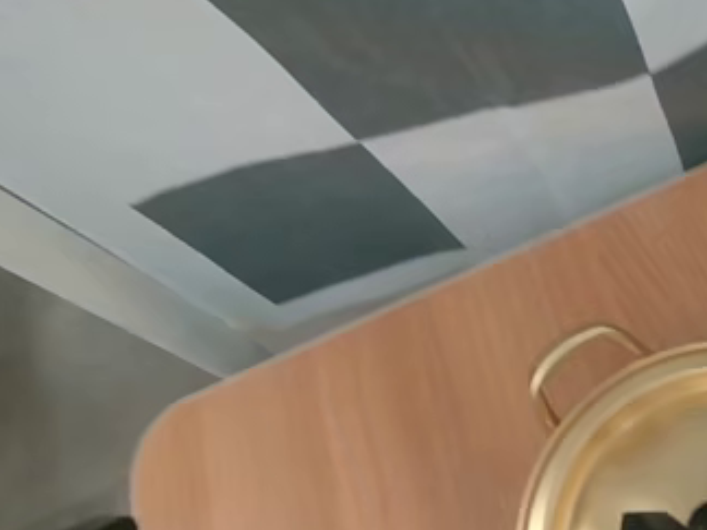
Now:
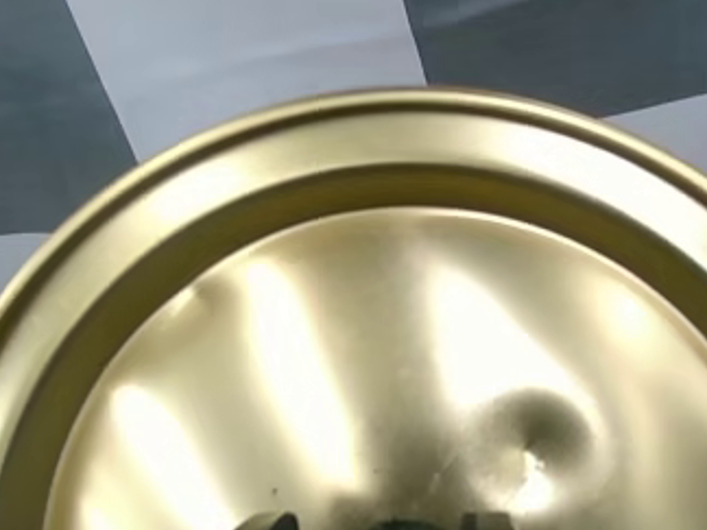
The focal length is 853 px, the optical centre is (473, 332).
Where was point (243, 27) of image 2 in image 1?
out of view
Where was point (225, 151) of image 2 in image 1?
moved
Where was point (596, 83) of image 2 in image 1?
out of view
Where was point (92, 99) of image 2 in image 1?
out of view
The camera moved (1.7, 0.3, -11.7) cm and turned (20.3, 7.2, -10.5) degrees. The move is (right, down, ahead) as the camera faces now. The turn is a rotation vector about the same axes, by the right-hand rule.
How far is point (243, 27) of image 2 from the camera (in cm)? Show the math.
Same point in image 1: out of view, so can't triangulate
Depth by eye ≈ 41.5 cm
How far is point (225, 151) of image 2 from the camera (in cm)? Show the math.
Same point in image 1: it moved, so can't triangulate
Depth by eye ≈ 15.4 cm
